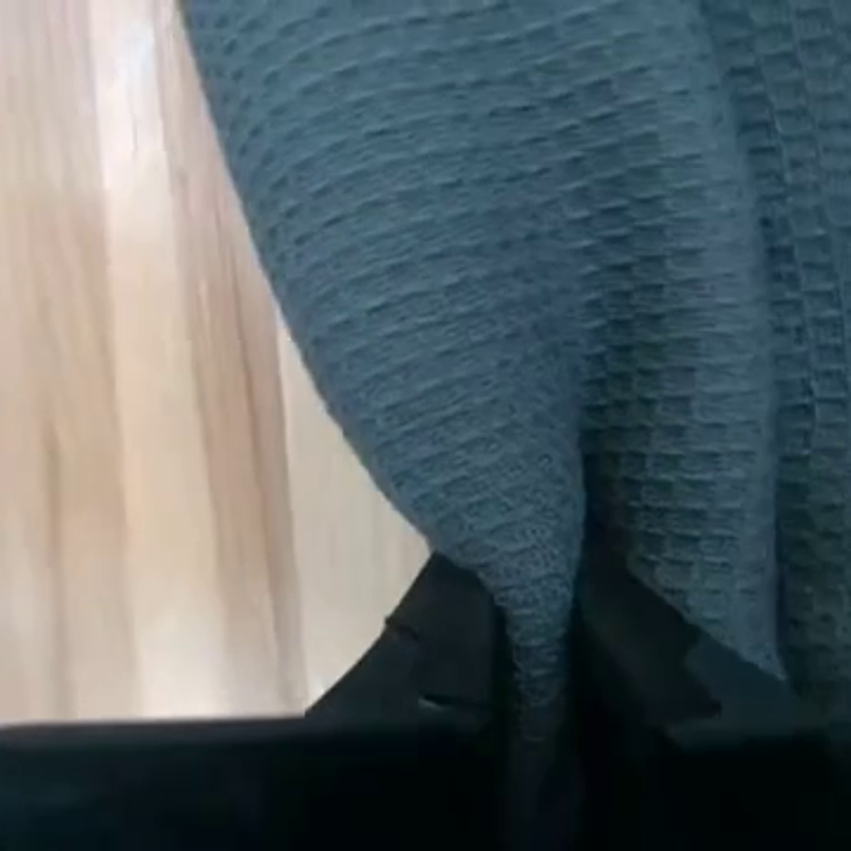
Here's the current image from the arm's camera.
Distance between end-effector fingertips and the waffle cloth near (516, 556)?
About 2.2 centimetres straight-line.
